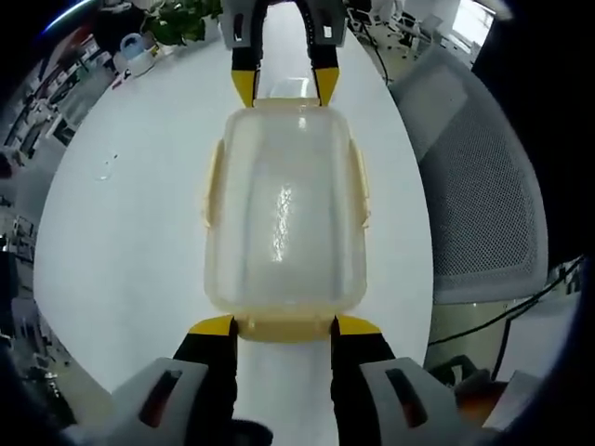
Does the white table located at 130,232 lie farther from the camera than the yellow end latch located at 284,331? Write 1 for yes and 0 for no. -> 1
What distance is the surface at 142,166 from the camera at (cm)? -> Maybe 26.9 cm.
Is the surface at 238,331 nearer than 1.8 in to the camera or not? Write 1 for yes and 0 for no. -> 0
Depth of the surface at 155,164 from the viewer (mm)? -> The camera is 267 mm from the surface at 155,164.
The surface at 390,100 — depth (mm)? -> About 299 mm from the camera.
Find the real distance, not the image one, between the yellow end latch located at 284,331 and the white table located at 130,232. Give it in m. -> 0.285 m
